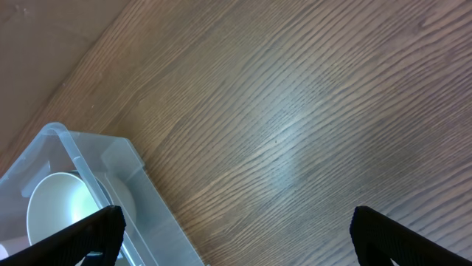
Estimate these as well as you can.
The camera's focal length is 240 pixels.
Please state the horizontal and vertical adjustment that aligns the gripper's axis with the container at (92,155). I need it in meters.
0.213 to the left, 0.108 down

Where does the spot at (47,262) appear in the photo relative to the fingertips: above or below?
below

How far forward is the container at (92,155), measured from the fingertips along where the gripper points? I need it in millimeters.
235

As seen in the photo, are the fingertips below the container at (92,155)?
yes

